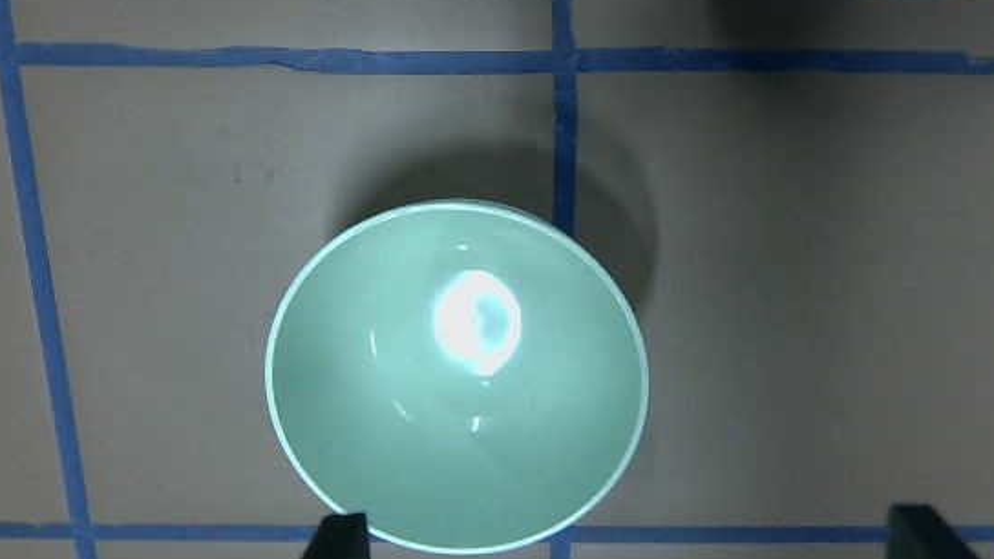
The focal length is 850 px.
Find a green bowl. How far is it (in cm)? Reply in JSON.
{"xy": [461, 375], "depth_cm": 39.6}
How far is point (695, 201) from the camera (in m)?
0.386
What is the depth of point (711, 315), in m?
0.402
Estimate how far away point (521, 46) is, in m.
0.366
